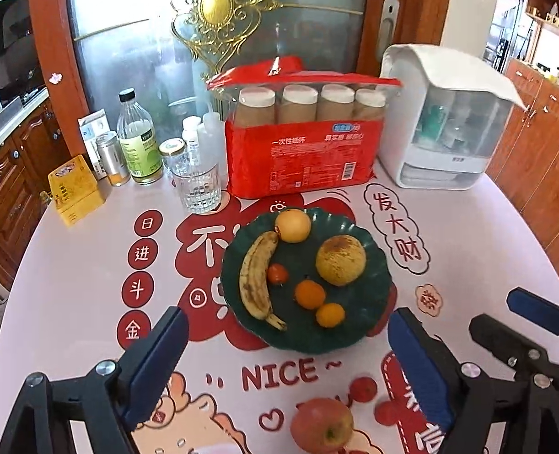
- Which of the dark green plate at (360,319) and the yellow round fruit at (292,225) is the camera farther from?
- The yellow round fruit
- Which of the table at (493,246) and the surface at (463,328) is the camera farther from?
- The table at (493,246)
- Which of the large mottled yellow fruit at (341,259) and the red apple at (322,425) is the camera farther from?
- The large mottled yellow fruit
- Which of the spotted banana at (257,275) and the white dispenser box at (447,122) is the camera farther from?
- The white dispenser box
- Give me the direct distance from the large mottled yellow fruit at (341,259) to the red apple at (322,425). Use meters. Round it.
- Around 0.20 m
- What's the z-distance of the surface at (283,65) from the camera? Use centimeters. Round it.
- Around 37 cm
